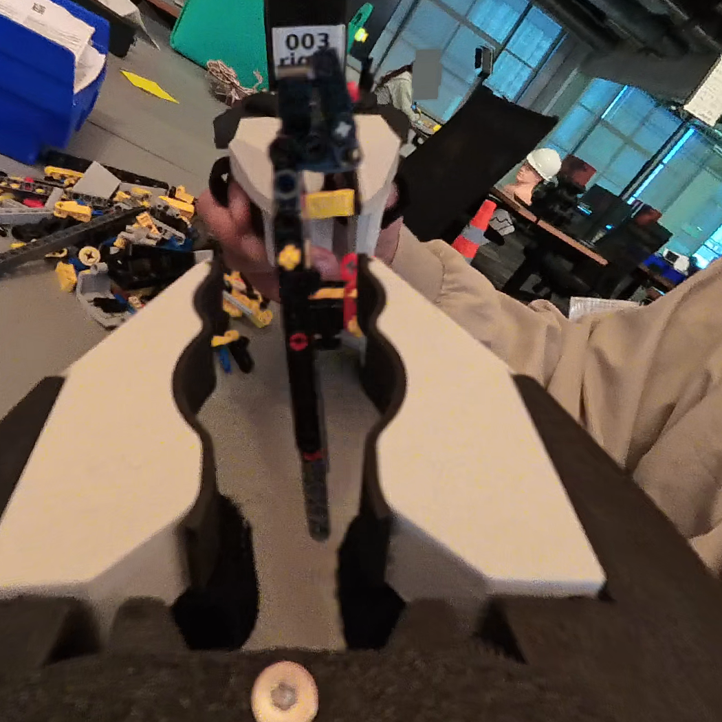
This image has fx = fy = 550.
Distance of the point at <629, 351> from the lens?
Roughly 0.461 m.
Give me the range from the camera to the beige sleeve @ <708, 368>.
Depth: 0.420 m.
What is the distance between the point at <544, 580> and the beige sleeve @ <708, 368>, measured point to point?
Estimated: 0.414 m.
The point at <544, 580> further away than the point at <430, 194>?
No.
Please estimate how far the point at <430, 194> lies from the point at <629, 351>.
They're about 0.972 m apart.
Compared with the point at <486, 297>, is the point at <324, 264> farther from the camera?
No.
